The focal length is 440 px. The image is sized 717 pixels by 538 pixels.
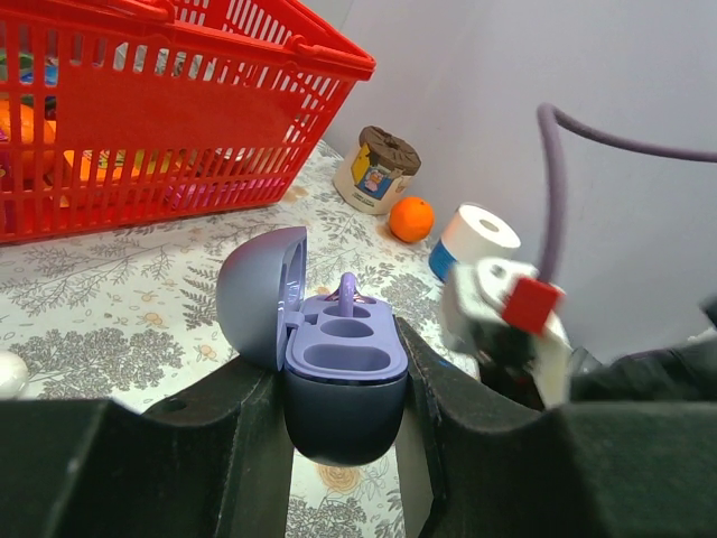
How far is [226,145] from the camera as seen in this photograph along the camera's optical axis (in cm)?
48.0

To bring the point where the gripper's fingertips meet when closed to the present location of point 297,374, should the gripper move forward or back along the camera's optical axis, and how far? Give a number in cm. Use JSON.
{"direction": "back", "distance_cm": 6.0}

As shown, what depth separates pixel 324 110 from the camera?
550mm

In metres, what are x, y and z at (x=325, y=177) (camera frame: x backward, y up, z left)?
(-0.804, 0.174, 0.044)

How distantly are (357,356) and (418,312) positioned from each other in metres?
0.535

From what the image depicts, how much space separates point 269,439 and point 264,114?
45.0cm

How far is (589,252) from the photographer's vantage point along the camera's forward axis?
2.340ft

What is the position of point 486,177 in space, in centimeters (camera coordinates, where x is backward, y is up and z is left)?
(-78.6, 17.1, -24.6)

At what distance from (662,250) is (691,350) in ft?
1.800

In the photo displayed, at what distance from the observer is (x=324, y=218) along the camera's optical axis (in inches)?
27.42

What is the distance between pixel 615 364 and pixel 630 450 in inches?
8.93

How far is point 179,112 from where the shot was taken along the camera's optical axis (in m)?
0.405

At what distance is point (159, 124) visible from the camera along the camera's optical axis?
0.400 meters

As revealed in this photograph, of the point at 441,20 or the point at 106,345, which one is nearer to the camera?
the point at 106,345

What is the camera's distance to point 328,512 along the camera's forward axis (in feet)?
1.164

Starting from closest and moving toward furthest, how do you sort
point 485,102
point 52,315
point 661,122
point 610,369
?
point 610,369 < point 52,315 < point 661,122 < point 485,102

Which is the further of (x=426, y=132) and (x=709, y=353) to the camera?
(x=426, y=132)

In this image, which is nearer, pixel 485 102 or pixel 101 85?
pixel 101 85

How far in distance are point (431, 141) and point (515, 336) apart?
2.348ft

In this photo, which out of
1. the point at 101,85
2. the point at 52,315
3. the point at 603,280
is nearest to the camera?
the point at 101,85

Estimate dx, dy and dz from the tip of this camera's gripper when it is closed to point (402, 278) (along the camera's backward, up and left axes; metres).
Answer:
(-0.520, 0.010, -0.082)

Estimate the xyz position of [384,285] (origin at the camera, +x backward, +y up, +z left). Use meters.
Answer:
(-0.634, -0.018, -0.051)

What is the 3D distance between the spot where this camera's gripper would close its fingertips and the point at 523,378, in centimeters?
9.4

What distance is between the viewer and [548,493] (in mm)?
39

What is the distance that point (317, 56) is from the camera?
1.478 ft

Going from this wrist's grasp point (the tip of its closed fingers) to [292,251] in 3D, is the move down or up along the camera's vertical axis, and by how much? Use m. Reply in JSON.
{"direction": "up", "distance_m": 0.023}

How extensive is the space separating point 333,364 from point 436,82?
812mm
